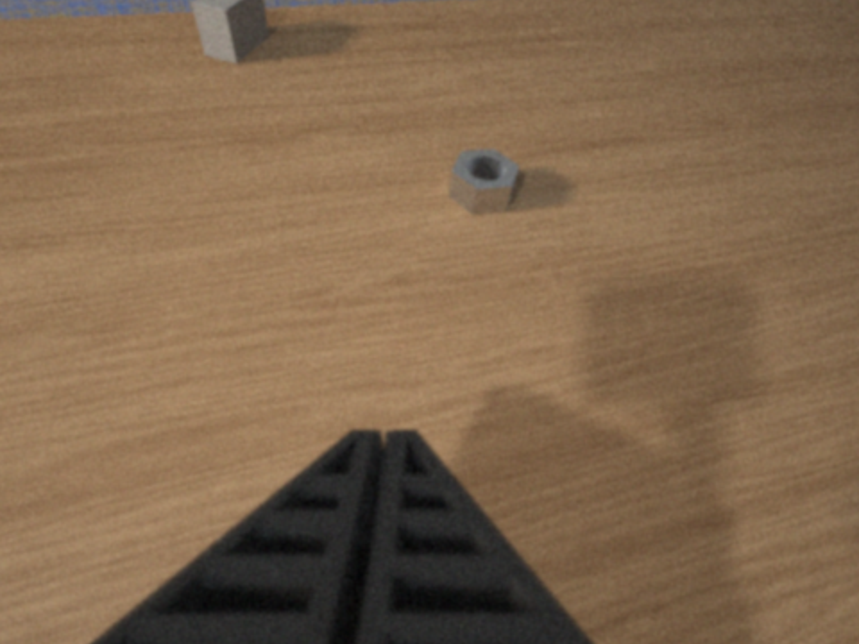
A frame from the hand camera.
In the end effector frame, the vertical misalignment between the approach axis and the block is 9.7 cm up.
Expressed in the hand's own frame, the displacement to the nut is 3.4 cm to the right, 1.4 cm up and 19.4 cm forward.
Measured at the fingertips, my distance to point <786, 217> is 30.2 cm.
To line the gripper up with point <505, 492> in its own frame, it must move 6.9 cm down.
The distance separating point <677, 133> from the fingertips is 33.2 cm.
